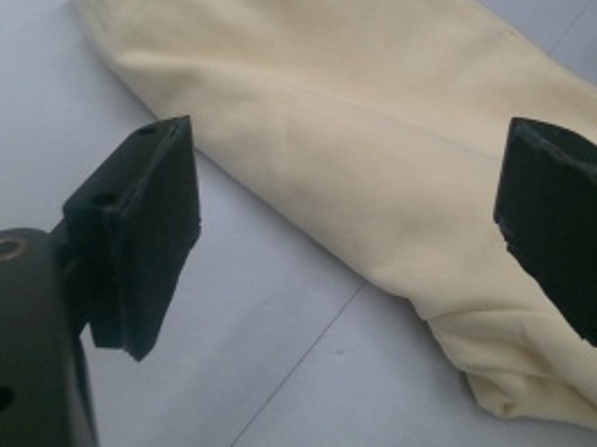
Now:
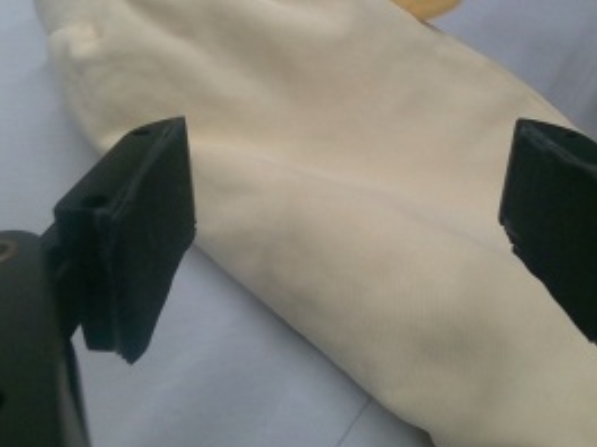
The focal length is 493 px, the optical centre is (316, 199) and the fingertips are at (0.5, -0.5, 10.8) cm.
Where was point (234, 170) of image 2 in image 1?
[238, 84]
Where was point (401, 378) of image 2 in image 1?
[388, 255]
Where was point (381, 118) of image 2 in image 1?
[371, 49]
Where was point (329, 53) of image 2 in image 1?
out of view
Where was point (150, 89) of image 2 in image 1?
[162, 13]
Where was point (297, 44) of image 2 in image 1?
out of view
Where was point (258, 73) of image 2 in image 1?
[259, 3]
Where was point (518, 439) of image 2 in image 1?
[492, 296]
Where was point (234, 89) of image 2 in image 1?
[237, 16]
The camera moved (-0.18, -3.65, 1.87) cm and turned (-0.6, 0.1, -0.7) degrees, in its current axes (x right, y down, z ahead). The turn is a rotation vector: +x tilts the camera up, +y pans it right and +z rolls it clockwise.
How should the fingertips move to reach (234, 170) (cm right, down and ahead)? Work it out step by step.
In image 1: (238, 84)
Lens distortion: small
Corrected for the turn = (238, 84) rotated by (0.6, -0.1, 0.7) degrees = (238, 78)
Shift in y = 78 - 170 = -92 px
Pixels from centre = 78 - 199 = -121 px
Depth = (focal length × move down - pixels from centre × move ahead) / shift = (493 × (-3.65) - (-121) × 1.87) / (-92) = (-1799.45 - (-226.27)) / (-92) = -1573.18 / (-92) = 17.1 cm
Right of the camera = (x - centre x) × depth / focal length = (234 - 316) × 17.1 / 493 = -2.8 cm
Down from the camera = (y - centre y) × depth / focal length = (170 - 199) × 17.1 / 493 = -1.0 cm
Offset = (right, down, depth) - fingertips = (-2.8, -1.0, 17.1) - (0.5, -0.5, 10.8) = (-3.3, -0.5, 6.3) cm
If I closed now, would that point be between the fingertips? no
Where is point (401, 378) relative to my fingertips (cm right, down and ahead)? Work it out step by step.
In image 1: (388, 255)
Lens distortion: small
Corrected for the turn = (388, 255) rotated by (0.6, -0.1, 0.7) degrees = (386, 251)
Shift in y = 251 - 378 = -127 px
Pixels from centre = 251 - 199 = 52 px
Depth = (focal length × move down - pixels from centre × move ahead) / shift = (493 × (-3.65) - 52 × 1.87) / (-127) = (-1799.45 - 97.24) / (-127) = -1896.69 / (-127) = 14.9 cm
Right of the camera = (x - centre x) × depth / focal length = (401 - 316) × 14.9 / 493 = 2.6 cm
Down from the camera = (y - centre y) × depth / focal length = (378 - 199) × 14.9 / 493 = 5.4 cm
Offset = (right, down, depth) - fingertips = (2.6, 5.4, 14.9) - (0.5, -0.5, 10.8) = (2.1, 5.9, 4.1) cm
If I closed now, would that point be between the fingertips? no
